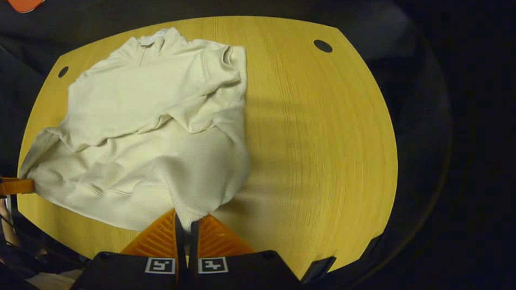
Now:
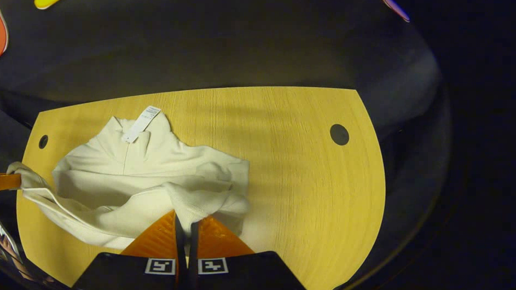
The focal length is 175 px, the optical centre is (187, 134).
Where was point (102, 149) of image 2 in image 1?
[121, 56]
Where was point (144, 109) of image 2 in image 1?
[159, 30]
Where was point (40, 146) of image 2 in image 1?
[59, 76]
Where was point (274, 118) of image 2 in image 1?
[265, 32]
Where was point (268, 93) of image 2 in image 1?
[260, 20]
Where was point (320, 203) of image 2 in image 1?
[317, 88]
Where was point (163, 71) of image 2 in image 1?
[177, 2]
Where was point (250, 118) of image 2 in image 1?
[245, 31]
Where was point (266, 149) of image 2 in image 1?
[259, 47]
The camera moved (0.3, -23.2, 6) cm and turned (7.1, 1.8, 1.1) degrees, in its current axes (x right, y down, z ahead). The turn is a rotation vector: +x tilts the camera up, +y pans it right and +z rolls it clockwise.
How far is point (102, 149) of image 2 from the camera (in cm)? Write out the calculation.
In image 1: (121, 56)
Lens distortion: too large to triangulate
Depth ~ 38.7 cm
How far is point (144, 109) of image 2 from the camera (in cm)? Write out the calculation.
In image 1: (159, 30)
Lens distortion: too large to triangulate
Depth ~ 43.2 cm
